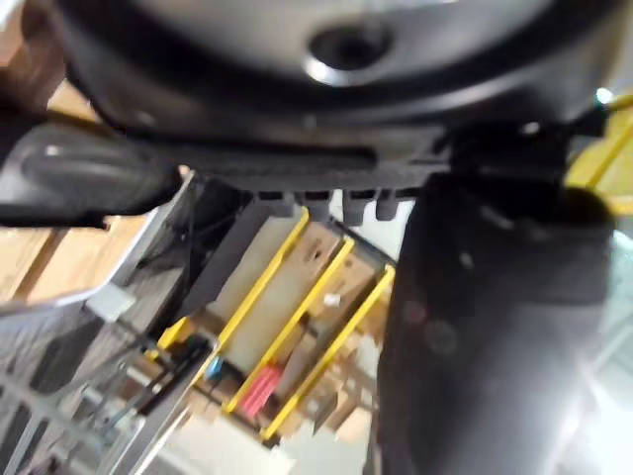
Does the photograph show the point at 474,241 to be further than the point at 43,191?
No

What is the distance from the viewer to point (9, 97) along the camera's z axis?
28.8 centimetres

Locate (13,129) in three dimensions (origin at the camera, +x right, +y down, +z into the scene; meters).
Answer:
(-0.316, -0.126, 0.287)

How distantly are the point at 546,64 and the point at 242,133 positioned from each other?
0.045 meters

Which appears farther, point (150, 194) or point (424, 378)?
point (150, 194)

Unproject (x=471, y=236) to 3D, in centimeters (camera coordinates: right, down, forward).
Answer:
(2.2, -0.3, 4.6)

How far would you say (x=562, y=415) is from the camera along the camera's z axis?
0.147ft

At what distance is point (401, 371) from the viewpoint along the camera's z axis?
0.057 meters

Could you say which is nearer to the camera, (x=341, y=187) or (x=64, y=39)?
(x=64, y=39)

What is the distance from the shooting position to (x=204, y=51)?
0.140 feet

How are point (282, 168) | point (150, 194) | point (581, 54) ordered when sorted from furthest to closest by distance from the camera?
point (150, 194) > point (282, 168) > point (581, 54)

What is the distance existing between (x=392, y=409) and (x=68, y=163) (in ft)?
1.542

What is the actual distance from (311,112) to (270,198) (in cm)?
5.3

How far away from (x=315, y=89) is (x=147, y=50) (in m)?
0.024

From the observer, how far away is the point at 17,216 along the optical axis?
33.7 centimetres

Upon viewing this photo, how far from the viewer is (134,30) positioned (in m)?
0.040

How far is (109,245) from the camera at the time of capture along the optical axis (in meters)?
0.557

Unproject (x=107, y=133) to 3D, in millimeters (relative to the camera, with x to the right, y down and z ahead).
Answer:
(-305, -167, 404)

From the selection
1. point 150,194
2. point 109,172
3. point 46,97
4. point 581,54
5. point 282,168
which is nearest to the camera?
point 581,54

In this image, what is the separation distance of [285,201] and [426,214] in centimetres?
5.6

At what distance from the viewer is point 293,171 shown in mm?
64

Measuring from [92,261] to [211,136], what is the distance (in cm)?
64.1

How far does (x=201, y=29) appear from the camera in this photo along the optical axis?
0.130 feet
